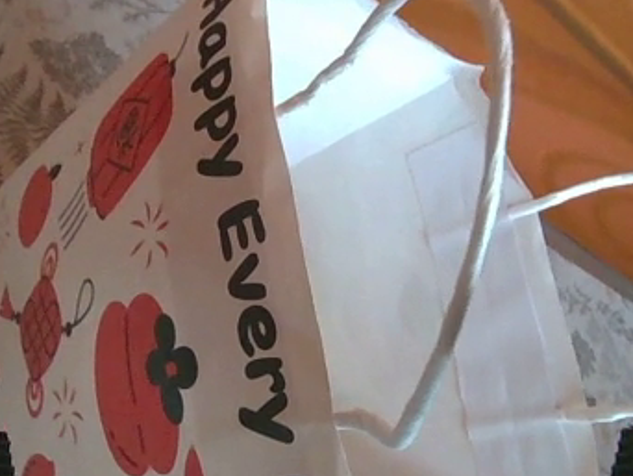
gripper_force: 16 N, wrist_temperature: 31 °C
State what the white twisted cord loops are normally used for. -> carrying by hand
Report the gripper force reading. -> 16 N
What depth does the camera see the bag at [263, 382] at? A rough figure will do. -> 185 millimetres
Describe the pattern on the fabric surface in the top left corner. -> faded leafy or floral print
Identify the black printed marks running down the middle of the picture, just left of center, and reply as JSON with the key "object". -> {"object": "printed lettering"}
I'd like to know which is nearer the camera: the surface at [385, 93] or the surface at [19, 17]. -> the surface at [385, 93]
